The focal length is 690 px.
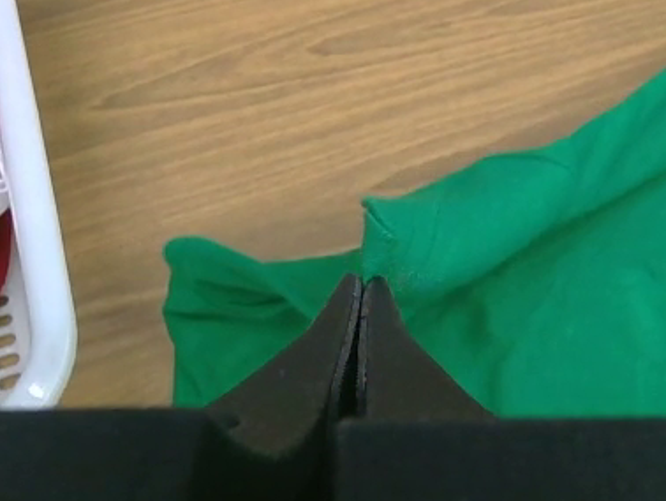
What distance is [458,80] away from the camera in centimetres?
39.5

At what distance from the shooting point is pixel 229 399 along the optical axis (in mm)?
86

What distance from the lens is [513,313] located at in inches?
13.45

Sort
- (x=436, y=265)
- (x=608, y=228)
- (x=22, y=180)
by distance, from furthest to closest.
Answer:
1. (x=608, y=228)
2. (x=436, y=265)
3. (x=22, y=180)

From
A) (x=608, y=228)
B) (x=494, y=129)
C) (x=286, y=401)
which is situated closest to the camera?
(x=286, y=401)

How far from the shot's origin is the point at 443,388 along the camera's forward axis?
0.09 m

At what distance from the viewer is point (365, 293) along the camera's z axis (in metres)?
0.13

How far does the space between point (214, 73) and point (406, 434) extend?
378mm

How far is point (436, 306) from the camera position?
339 millimetres

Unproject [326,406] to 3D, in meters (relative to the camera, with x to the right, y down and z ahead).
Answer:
(-0.001, 0.018, 0.082)

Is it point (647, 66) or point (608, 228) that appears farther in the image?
point (647, 66)

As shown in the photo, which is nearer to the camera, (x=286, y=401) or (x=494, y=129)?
(x=286, y=401)

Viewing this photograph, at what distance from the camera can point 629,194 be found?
369mm

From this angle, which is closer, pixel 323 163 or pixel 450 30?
pixel 323 163

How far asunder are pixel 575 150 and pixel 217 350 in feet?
0.67

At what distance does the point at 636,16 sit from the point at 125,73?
315 millimetres

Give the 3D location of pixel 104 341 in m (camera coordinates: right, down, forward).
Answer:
(-0.106, 0.042, 0.336)

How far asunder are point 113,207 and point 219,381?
0.11 metres

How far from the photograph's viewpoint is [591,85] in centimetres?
39.8

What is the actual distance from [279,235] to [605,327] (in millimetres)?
172

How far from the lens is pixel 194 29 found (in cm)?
39.8

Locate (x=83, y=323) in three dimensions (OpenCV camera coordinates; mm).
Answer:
(-117, 34, 339)

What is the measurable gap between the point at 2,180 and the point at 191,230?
0.308 feet
